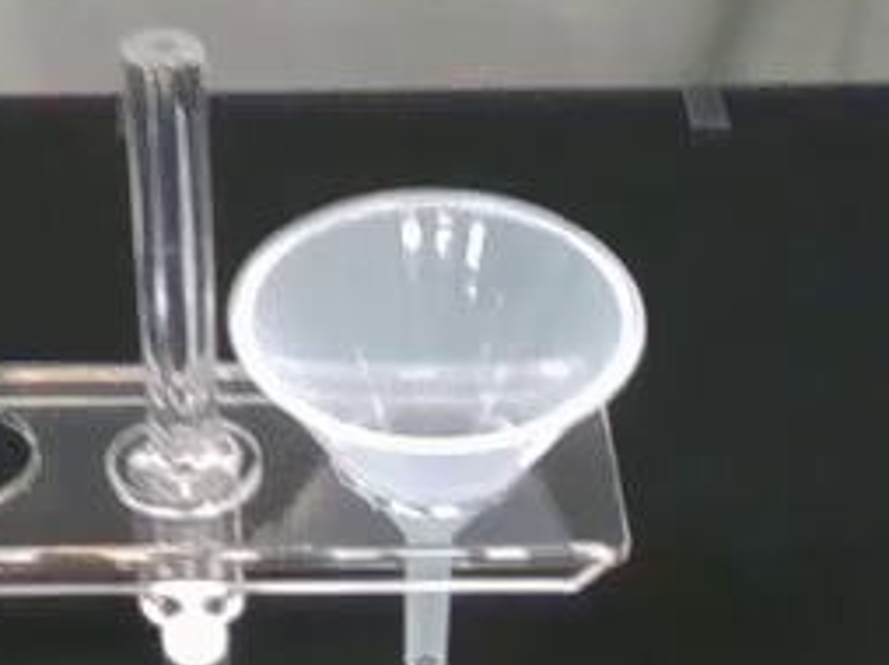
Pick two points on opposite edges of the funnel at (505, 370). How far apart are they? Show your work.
Physical size: about 7.8 cm
Edges: (332, 467), (638, 297)
Size in the image = sqrt((638 - 332)^2 + (467 - 297)^2) = 350 px
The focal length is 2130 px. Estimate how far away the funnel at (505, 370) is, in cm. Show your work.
Distance = focal length * physical size / size in the image = 2130 * 7.8 / 350 = 47.5 cm
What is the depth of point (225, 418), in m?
0.495
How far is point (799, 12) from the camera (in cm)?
122.5
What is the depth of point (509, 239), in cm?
48.8
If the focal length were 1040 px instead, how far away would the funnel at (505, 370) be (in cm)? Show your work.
Distance = focal length * physical size / size in the image = 1040 * 7.8 / 350 = 23.2 cm
